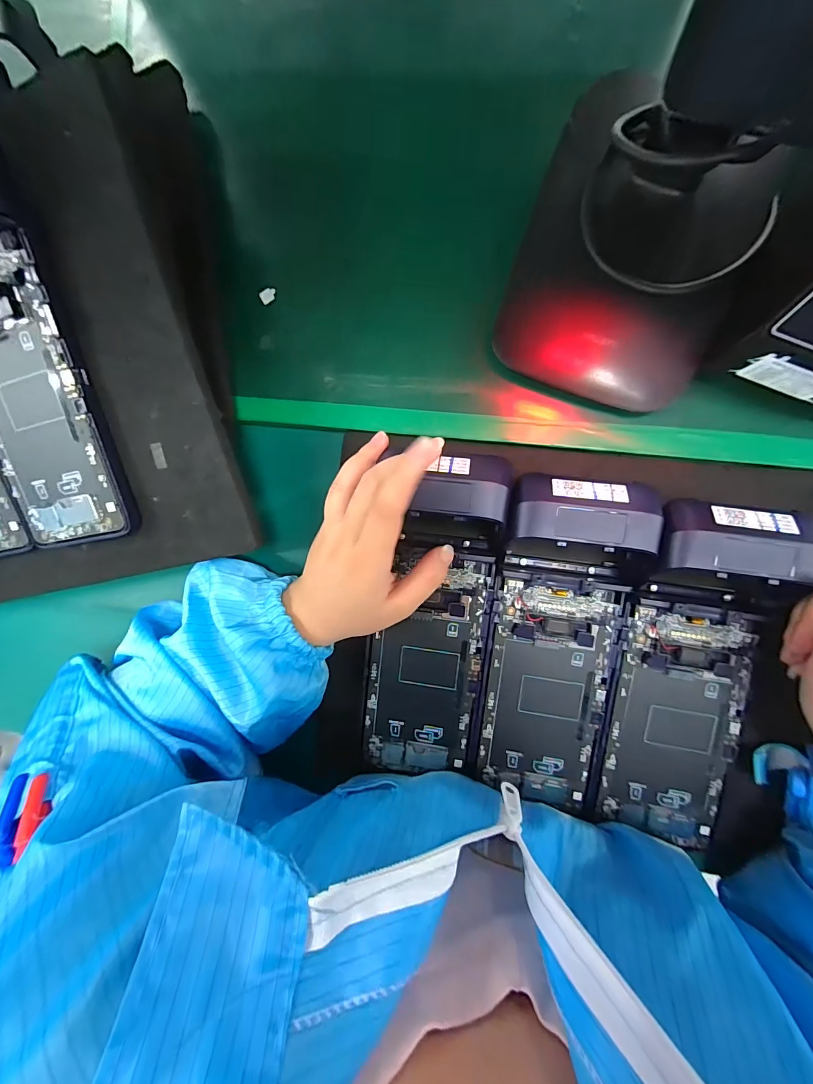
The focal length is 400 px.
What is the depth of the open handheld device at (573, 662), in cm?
24.0
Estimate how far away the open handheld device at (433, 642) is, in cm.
26.5
